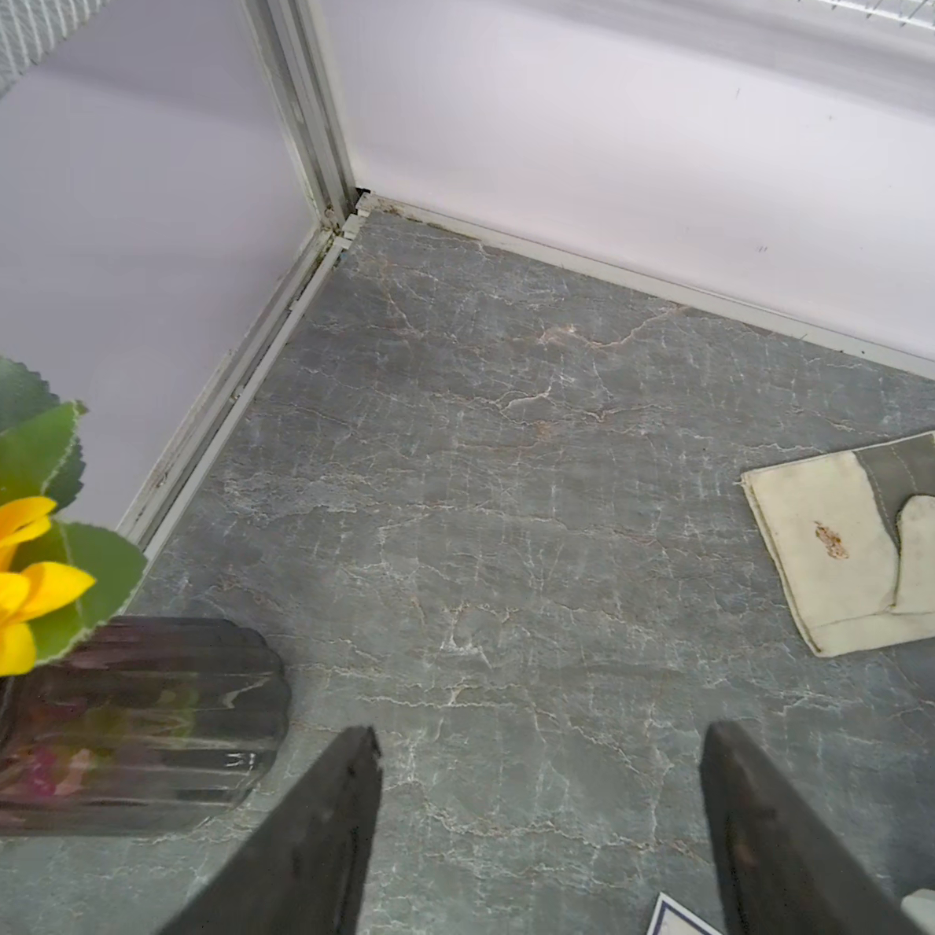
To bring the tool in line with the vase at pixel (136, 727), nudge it left.
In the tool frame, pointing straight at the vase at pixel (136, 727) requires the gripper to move down.
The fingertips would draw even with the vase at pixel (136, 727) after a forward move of 10.4 centimeters.
